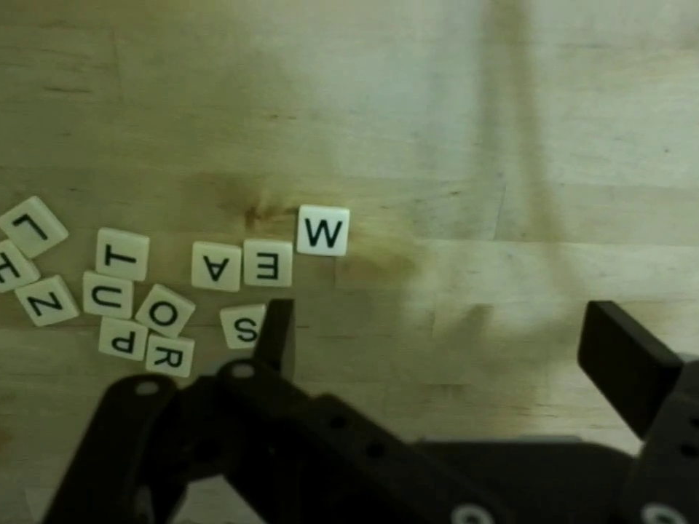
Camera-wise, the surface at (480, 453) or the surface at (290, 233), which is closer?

The surface at (480, 453).

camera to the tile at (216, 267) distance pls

Around 0.207 m.

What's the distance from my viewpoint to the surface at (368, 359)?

Around 0.231 m.

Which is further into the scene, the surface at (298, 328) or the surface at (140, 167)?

The surface at (298, 328).

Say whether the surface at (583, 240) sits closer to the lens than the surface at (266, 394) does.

No.

